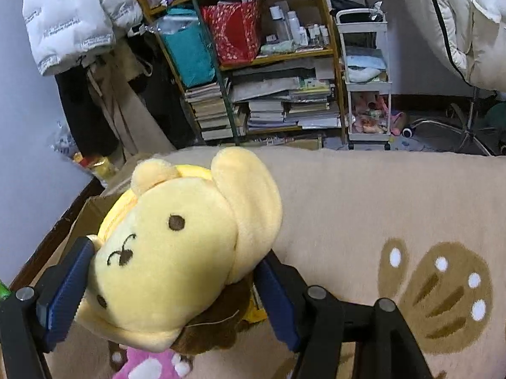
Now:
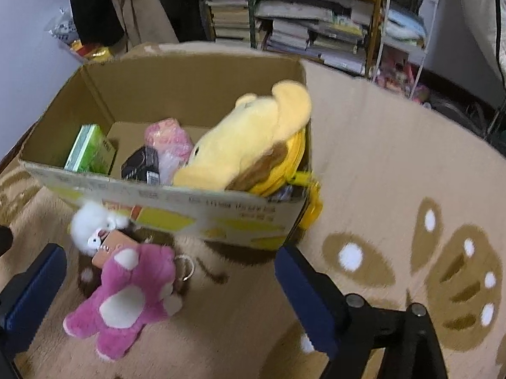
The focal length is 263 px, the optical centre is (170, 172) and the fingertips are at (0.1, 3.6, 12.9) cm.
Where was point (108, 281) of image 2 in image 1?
[132, 356]
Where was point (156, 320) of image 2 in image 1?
out of view
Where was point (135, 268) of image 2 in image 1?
[151, 345]
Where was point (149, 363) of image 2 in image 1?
out of view
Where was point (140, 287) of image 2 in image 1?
[156, 358]
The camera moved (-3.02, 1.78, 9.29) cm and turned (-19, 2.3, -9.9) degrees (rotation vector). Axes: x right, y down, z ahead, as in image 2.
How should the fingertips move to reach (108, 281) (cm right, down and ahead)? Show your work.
Same point in image 1: (132, 356)
Lens distortion: too large to triangulate
Estimated depth ≈ 20.0 cm
Right of the camera ≈ -5.2 cm
Down from the camera ≈ 9.0 cm
From the fingertips = (right, down, depth) − fingertips = (-5.2, 9.0, 20.0) − (0.1, 3.6, 12.9) = (-5.3, 5.4, 7.1) cm
Between the fingers? no
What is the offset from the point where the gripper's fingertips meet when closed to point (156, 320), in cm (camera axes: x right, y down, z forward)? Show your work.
Same point in image 1: out of view, so can't triangulate
Estimated depth ≈ 20.3 cm
Right of the camera ≈ -1.3 cm
Down from the camera ≈ 13.0 cm
From the fingertips = (right, down, depth) − fingertips = (-1.3, 13.0, 20.3) − (0.1, 3.6, 12.9) = (-1.4, 9.4, 7.4) cm
Between the fingers? no
